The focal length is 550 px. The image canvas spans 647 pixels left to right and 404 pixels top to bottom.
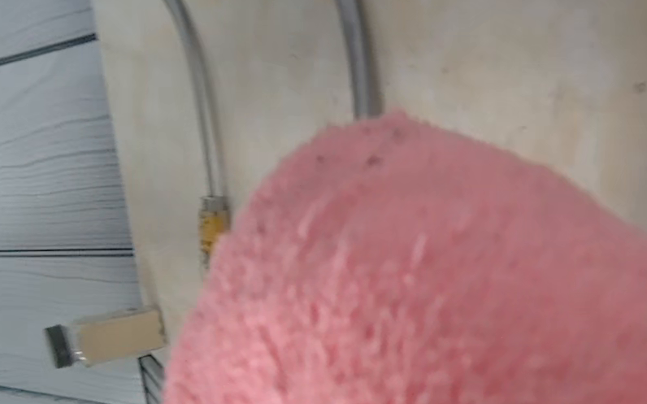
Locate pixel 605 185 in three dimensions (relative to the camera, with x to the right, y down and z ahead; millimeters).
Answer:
(85, -5, 155)

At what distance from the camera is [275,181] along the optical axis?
74 millimetres

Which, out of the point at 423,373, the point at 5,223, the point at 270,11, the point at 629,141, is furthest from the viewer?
the point at 5,223

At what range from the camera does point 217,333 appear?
0.07 meters

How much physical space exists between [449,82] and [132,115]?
17.70 inches

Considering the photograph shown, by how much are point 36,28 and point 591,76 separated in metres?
0.62

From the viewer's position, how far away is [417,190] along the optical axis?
6.6 centimetres

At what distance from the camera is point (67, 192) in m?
0.68

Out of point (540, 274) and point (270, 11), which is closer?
point (540, 274)

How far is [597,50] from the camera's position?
0.15 meters

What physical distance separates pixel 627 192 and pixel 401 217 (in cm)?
11.8

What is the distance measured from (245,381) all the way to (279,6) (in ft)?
0.93

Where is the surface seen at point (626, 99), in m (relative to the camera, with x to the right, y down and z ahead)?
(0.085, -0.027, 0.148)

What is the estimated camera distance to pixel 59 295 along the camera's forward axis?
68.2 centimetres

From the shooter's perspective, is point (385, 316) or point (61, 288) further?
point (61, 288)

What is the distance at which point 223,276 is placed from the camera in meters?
0.07

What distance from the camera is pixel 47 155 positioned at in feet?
2.19

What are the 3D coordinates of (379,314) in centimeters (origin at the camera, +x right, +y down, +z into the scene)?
(0.6, 1.1, 5.4)

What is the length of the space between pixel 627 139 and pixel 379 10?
4.97 inches

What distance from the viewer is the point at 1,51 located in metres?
0.64

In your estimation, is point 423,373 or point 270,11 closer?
point 423,373

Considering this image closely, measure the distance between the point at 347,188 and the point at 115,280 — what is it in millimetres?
688

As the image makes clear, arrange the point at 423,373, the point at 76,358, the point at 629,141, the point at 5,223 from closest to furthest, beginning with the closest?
1. the point at 423,373
2. the point at 629,141
3. the point at 76,358
4. the point at 5,223
